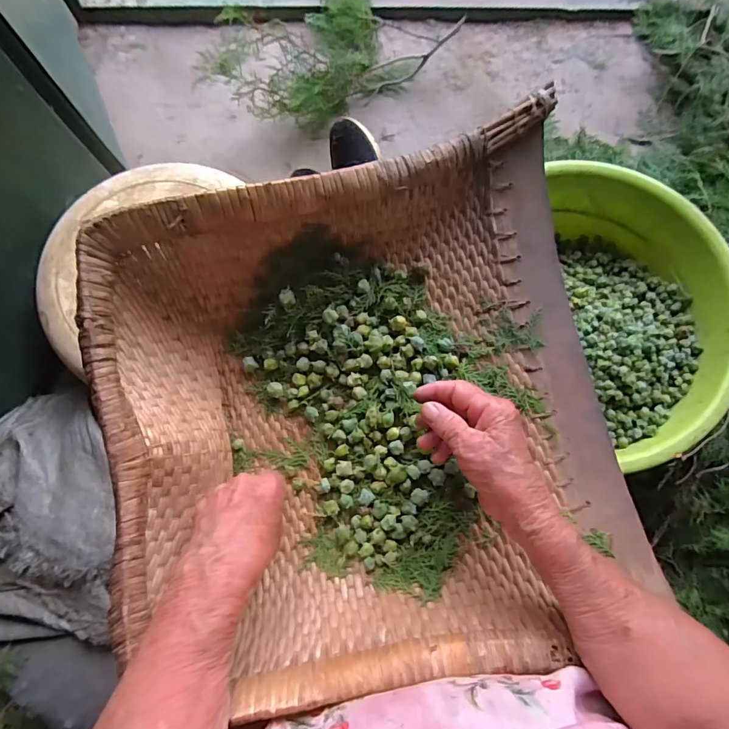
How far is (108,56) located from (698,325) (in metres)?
1.20

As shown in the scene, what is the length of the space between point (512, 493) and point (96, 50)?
1.15 m

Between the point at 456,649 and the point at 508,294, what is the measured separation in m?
0.33

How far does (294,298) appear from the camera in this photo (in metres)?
0.44

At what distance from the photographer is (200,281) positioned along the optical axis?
1.410ft

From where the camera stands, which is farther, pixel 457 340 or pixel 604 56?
pixel 604 56

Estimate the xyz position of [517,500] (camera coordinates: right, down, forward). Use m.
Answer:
(0.111, 0.099, 0.299)

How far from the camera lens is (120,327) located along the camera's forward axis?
0.39 meters

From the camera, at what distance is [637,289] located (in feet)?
2.23

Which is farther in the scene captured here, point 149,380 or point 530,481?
point 149,380

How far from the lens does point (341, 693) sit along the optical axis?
279 mm

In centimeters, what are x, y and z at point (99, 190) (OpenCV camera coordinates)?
(-37.9, -24.7, 68.7)

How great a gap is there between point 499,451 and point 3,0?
80.5cm

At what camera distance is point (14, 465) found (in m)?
0.66

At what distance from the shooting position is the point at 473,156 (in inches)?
16.15

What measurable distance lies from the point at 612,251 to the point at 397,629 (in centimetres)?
68.8

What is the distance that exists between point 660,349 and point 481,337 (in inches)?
14.27

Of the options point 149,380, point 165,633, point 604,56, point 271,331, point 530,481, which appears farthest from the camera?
point 604,56

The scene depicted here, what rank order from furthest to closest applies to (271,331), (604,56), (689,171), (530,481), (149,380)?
(604,56) → (689,171) → (271,331) → (149,380) → (530,481)

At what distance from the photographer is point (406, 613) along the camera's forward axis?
352 mm

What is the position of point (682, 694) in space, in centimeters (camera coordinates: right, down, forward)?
(19.4, 20.1, 23.6)

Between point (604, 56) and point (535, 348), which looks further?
point (604, 56)

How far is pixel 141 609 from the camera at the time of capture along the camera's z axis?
306 mm
